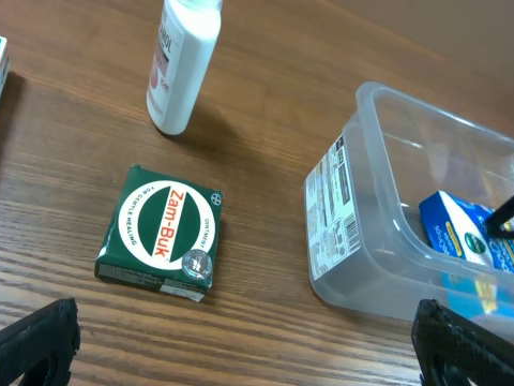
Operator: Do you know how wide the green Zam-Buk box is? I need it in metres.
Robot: 0.059m
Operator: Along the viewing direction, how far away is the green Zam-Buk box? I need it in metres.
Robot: 0.188m
